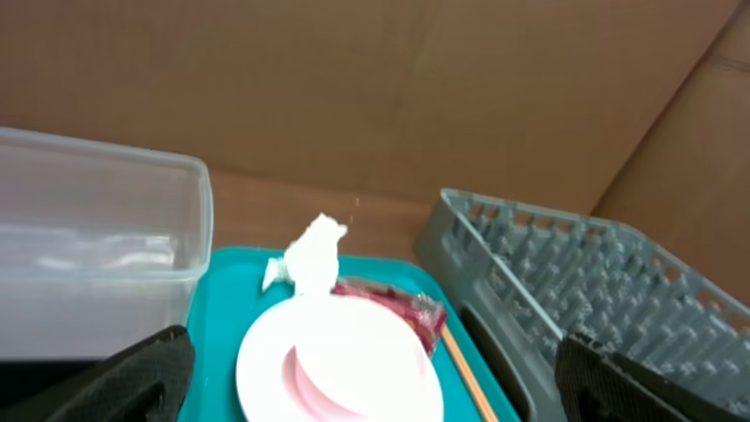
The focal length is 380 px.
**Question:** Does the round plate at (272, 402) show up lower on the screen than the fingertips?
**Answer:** yes

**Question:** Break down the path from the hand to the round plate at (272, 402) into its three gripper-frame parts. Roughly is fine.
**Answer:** left by 3 inches, down by 8 inches and forward by 5 inches

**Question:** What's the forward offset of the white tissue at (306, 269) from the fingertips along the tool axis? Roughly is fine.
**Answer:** 12 inches

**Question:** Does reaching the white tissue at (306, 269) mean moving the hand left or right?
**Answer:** left

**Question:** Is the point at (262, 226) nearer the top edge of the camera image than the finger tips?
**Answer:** yes

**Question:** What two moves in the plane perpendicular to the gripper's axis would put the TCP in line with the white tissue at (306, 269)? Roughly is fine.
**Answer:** left by 3 inches and down by 7 inches

